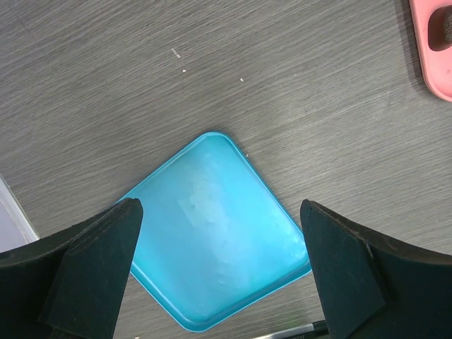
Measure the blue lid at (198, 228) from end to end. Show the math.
Real size ≈ 18.6 cm
Edge pixels: (155, 171), (253, 301)
Apparent size = √((253 − 155)² + (301 − 171)²) = 163 px
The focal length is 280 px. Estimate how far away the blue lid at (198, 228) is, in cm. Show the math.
Depth = focal length × real size ÷ apparent size = 280 × 18.6 ÷ 163 = 32.0 cm
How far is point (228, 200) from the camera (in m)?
0.292
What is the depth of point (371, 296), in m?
0.079
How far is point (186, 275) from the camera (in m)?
0.323
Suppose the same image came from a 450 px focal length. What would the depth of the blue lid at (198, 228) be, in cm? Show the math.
Depth = focal length × real size ÷ apparent size = 450 × 18.6 ÷ 163 = 51.3 cm
